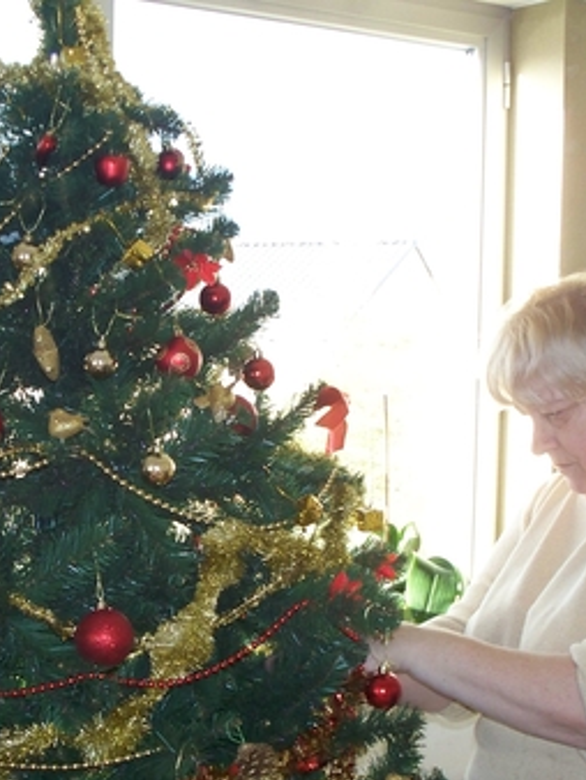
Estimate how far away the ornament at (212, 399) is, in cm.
207.0
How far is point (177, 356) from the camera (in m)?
1.97
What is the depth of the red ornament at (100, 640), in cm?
189.5
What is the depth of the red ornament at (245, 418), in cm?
204.0
